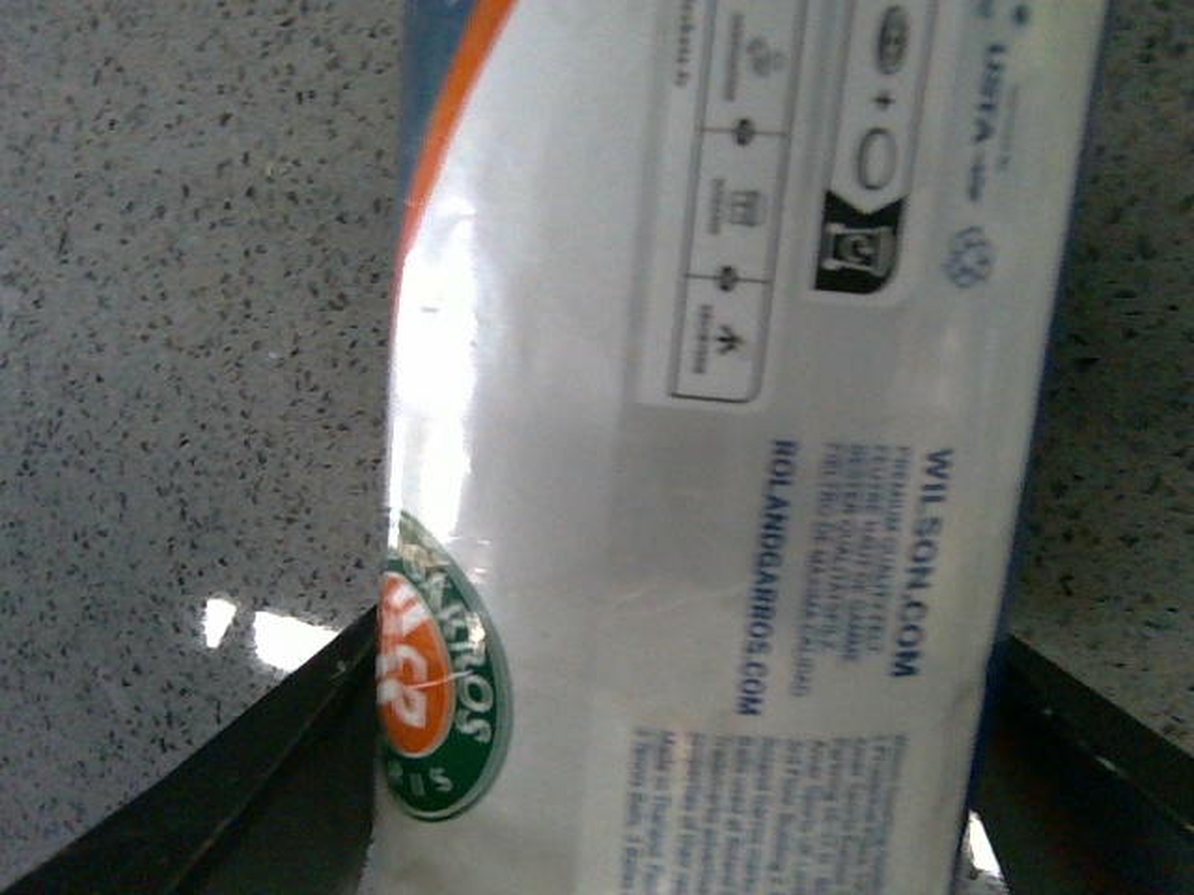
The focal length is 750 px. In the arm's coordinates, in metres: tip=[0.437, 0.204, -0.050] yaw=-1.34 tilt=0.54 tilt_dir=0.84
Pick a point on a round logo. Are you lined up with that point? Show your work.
Round logo: pixel (444, 690)
Going straight down, the gripper lands at: (656, 623)
Offset right in the image ≈ -0.013 m
Offset up in the image ≈ 0.002 m
Image right, in the arm's axes = (cos(yaw), sin(yaw)) = (cos(-1.34), sin(-1.34)) = (0.229, -0.973)
Image up, in the arm's axes = (-sin(yaw), cos(yaw)) = (0.973, 0.229)
Move = offset right × image right + offset up × image up = -0.013 × (0.229, -0.973) + 0.002 × (0.973, 0.229) = (-0.001, 0.013) m
Goal = tip + move = (0.437, 0.204) + (-0.001, 0.013) = (0.436, 0.217) m
Length of the move = √((-0.001)² + 0.013²) = 0.013 m
Lined up (within 0.02 m)? 0.013 < 0.02, so yes
